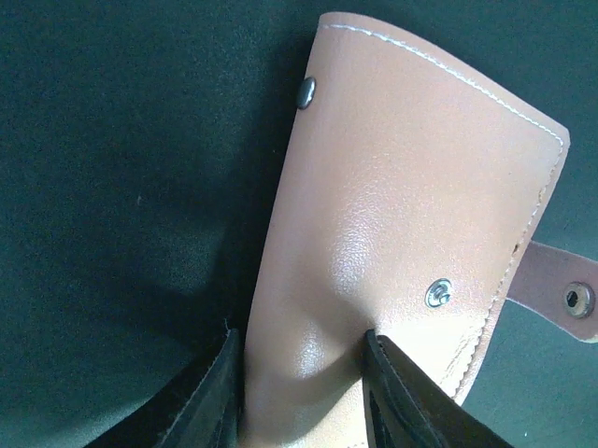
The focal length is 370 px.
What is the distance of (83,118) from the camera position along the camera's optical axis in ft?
0.22

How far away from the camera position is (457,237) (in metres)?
0.09

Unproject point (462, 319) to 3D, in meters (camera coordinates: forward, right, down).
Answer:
(0.104, 0.047, 0.027)

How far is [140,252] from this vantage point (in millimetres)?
79

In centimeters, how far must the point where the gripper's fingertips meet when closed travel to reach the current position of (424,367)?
3.7

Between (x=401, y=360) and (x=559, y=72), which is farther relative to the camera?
(x=559, y=72)

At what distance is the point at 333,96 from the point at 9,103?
5.7 cm

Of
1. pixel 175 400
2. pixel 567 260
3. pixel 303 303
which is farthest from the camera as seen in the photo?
pixel 567 260

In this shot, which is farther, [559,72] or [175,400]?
[559,72]

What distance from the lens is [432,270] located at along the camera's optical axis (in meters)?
0.09

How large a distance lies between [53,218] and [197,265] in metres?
0.03

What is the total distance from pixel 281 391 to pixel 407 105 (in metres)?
0.07

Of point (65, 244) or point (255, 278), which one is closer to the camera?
point (65, 244)

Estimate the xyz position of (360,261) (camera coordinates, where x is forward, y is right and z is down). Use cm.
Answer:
(8.1, 1.3, 0.8)

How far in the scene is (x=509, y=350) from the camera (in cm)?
15.8

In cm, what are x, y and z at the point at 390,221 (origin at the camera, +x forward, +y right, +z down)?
(8.1, 2.0, -0.1)

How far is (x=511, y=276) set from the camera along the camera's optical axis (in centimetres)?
10.8

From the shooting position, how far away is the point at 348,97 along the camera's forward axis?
7.1 centimetres

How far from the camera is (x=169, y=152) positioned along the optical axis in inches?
2.98

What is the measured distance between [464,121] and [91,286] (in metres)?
0.09

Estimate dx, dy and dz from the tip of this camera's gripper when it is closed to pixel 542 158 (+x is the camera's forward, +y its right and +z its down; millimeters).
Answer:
(1, 64, -51)

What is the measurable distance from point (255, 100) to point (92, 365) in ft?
0.23

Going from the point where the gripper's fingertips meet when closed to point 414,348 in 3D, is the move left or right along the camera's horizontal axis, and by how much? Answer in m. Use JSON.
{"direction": "right", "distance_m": 0.031}

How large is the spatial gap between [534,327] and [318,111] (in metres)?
0.15

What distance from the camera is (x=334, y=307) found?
3.21 inches

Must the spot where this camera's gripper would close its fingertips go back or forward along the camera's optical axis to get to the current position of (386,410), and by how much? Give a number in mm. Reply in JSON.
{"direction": "back", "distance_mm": 26}

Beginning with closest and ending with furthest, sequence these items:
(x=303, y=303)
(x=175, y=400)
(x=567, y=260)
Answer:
(x=175, y=400), (x=303, y=303), (x=567, y=260)
